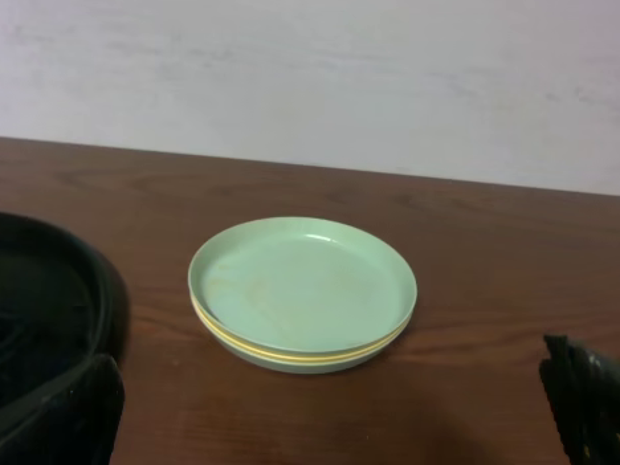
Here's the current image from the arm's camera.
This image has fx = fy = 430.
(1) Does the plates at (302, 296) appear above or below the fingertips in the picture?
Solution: above
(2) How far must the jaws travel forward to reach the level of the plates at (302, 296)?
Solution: 23.3 cm
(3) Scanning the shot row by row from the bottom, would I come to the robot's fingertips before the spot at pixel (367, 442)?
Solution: nope
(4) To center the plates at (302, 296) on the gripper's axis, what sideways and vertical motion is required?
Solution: left 1.7 cm, then down 13.4 cm
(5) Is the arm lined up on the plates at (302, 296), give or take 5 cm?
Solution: nope
